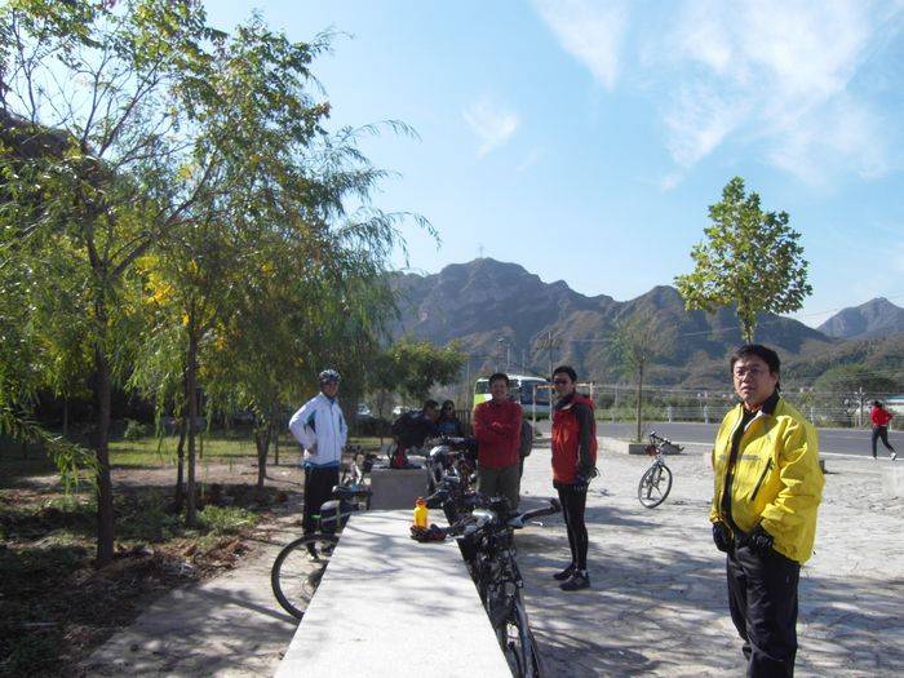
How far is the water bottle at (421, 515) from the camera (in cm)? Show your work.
Edge pixels: (421, 497), (421, 529)
Physical size ≈ 17.8 cm
Size in pixels = 529 - 497 = 32 px
Focal length ≈ 730 px
Depth = focal length · physical size / size in pixels = 730 · 17.8 / 32 = 406.1 cm
